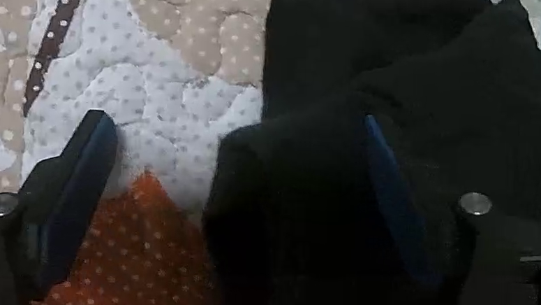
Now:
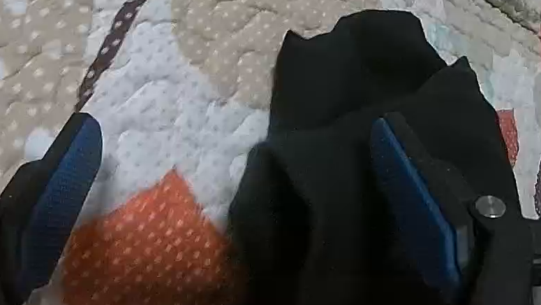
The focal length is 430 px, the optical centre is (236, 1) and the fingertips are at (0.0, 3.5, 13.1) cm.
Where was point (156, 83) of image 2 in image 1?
[114, 68]
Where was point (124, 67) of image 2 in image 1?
[75, 52]
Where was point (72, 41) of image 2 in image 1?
[15, 28]
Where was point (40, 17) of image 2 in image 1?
out of view
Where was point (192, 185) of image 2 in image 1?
[169, 189]
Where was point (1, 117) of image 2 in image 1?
out of view
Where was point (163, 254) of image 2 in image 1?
[142, 271]
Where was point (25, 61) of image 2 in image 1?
out of view
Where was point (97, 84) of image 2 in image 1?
[46, 77]
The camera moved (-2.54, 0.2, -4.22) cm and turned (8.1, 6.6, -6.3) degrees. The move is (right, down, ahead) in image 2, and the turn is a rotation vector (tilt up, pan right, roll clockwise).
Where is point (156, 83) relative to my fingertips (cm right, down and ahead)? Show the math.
Match in image 1: (114, 68)
Lens distortion: small
Corrected for the turn = (114, 68) rotated by (-8.1, -6.6, 6.3) degrees = (43, 118)
Shift in x = 43 - 156 = -113 px
Pixels from centre = 43 - 236 = -193 px
Depth = (focal length × move right - pixels from centre × move ahead) / shift = (430 × (-2.54) - (-193) × (-4.22)) / (-113) = (-1092.2 - 814.46) / (-113) = -1906.66 / (-113) = 16.9 cm
Right of the camera = (x - centre x) × depth / focal length = (156 - 236) × 16.9 / 430 = -3.1 cm
Down from the camera = (y - centre y) × depth / focal length = (83 - 1) × 16.9 / 430 = 3.2 cm
Offset = (right, down, depth) - fingertips = (-3.1, 3.2, 16.9) - (0.0, 3.5, 13.1) = (-3.1, -0.3, 3.8) cm
Between the fingers? no
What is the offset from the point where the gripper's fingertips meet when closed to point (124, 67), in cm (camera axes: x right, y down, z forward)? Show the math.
Match in image 1: (75, 52)
Lens distortion: small
Corrected for the turn = (75, 52) rotated by (-8.1, -6.6, 6.3) degrees = (2, 97)
Shift in x = 2 - 124 = -122 px
Pixels from centre = 2 - 236 = -234 px
Depth = (focal length × move right - pixels from centre × move ahead) / shift = (430 × (-2.54) - (-234) × (-4.22)) / (-122) = (-1092.2 - 987.48) / (-122) = -2079.68 / (-122) = 17.0 cm
Right of the camera ≈ -4.6 cm
Down from the camera ≈ 2.7 cm
Offset = (right, down, depth) - fingertips = (-4.6, 2.7, 17.0) - (0.0, 3.5, 13.1) = (-4.6, -0.8, 3.9) cm
Between the fingers? no
